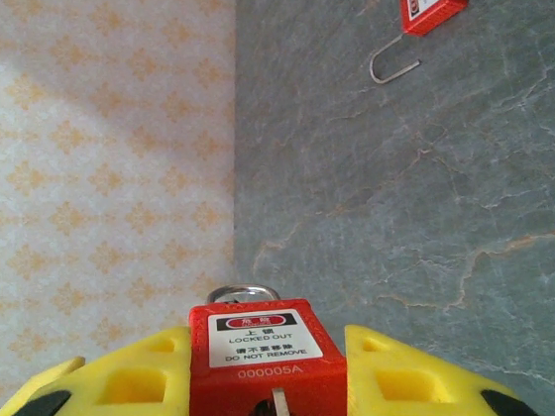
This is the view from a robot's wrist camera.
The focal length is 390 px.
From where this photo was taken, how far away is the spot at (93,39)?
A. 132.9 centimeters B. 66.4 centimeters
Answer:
B
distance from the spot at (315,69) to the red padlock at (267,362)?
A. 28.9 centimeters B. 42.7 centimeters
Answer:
B
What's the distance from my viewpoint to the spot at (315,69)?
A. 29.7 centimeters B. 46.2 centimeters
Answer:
B
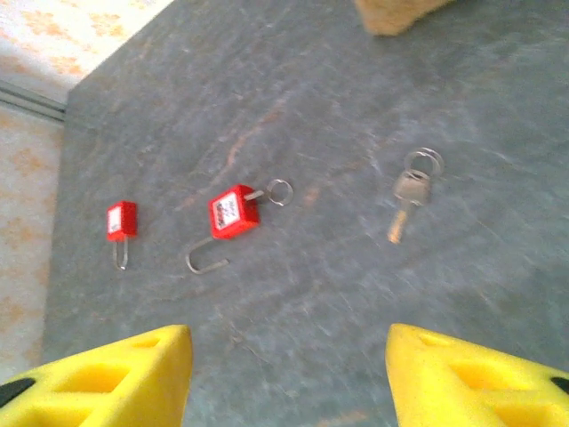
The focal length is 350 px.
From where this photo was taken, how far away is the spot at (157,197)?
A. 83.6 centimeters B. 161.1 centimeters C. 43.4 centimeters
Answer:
C
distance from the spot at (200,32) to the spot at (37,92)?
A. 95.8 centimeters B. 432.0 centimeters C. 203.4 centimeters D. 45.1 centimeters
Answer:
D
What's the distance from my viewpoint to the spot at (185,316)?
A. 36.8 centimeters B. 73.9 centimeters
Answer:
A
